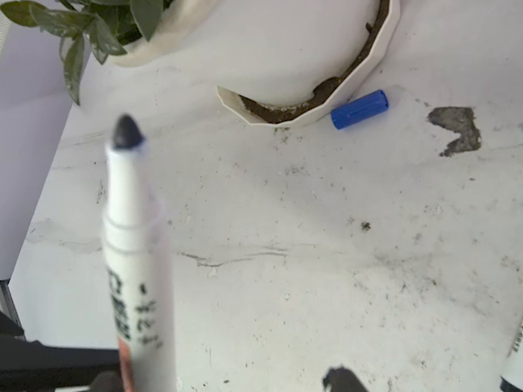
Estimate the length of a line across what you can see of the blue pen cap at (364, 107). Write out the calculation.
Real size ≈ 3.5 cm
Endpoints: (332, 121), (386, 98)
Size in the image = √((386 - 332)² + (121 - 98)²) = 59 px
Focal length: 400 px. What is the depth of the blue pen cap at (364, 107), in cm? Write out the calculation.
Depth = focal length · real size / size in the image = 400 · 3.5 / 59 = 23.7 cm
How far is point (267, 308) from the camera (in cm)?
28.4
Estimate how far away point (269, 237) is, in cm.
29.6
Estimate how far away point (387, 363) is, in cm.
22.1
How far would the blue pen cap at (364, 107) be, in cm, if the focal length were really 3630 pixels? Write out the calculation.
Depth = focal length · real size / size in the image = 3630 · 3.5 / 59 = 215.3 cm
